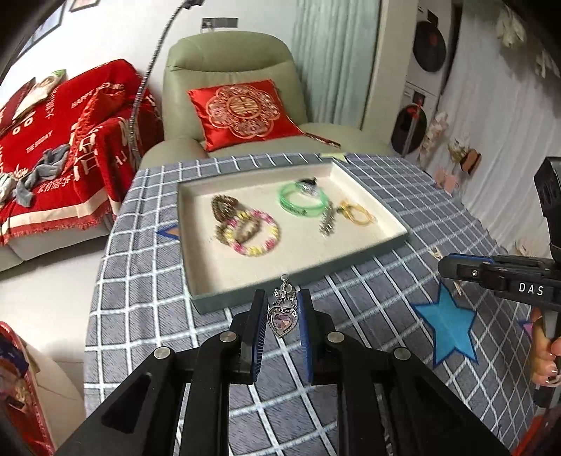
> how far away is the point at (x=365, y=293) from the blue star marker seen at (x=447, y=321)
roughly 12.8 centimeters
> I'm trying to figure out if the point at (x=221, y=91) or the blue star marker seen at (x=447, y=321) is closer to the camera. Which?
the blue star marker seen at (x=447, y=321)
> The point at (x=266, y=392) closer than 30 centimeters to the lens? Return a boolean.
true
